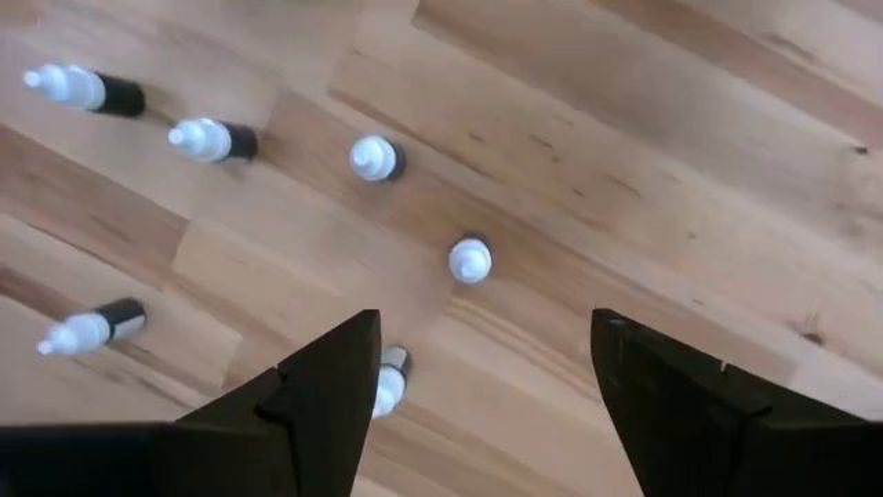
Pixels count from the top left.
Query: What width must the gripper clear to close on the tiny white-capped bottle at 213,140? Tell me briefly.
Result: Edge to edge, the tiny white-capped bottle at 213,140 spans 1.8 centimetres.
